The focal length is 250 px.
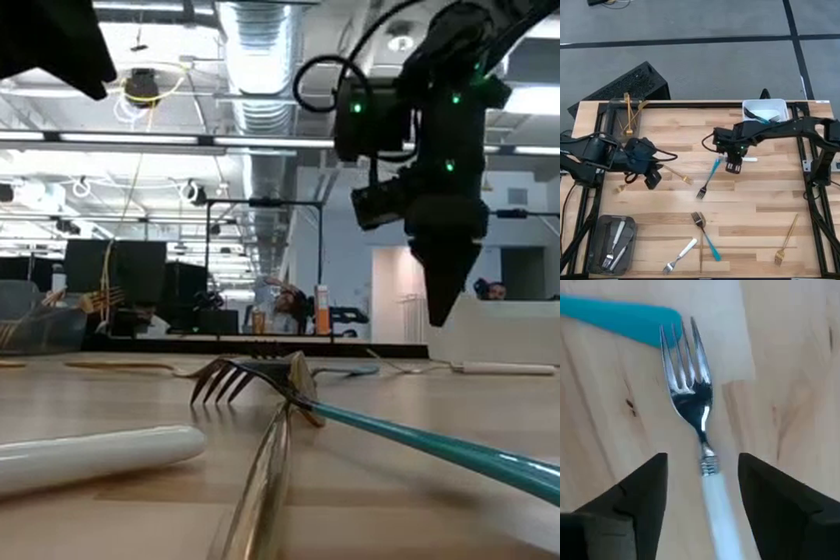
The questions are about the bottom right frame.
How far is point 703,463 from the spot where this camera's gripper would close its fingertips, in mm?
45

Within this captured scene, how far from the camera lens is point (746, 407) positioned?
0.151 m

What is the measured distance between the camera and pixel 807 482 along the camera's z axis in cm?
16.8

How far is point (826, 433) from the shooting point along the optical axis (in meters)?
0.160

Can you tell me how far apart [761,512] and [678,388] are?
8.2cm

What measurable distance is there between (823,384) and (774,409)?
32 millimetres

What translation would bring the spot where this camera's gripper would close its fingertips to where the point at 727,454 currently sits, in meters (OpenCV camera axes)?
(0.014, 0.002, 0.047)

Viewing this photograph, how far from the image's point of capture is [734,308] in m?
0.137

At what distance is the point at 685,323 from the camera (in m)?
0.136

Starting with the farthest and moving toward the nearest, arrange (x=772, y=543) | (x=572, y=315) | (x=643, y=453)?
(x=643, y=453) > (x=572, y=315) > (x=772, y=543)

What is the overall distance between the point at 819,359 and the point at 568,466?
0.160 m

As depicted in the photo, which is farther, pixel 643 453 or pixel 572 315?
pixel 643 453

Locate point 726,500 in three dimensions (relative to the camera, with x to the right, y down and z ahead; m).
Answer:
(0.017, 0.052, 0.164)

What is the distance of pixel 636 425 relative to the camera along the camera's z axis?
0.146m

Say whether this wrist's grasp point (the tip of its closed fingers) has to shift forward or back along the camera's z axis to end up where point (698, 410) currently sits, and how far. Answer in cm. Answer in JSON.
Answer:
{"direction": "forward", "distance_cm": 3.5}

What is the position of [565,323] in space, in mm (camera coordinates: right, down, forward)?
(-71, -51, 129)

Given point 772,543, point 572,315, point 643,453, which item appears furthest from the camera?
point 643,453

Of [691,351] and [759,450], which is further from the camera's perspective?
[759,450]

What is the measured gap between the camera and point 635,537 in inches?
2.32

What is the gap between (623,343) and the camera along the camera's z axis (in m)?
0.135

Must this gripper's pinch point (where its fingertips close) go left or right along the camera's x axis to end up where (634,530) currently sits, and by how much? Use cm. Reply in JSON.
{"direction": "left", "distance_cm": 1.8}

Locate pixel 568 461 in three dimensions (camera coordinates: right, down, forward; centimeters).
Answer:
(-7.9, 2.5, 14.7)

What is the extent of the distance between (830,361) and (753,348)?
4.5 centimetres

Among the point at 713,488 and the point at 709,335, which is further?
the point at 713,488

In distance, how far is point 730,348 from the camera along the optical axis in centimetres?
14.2
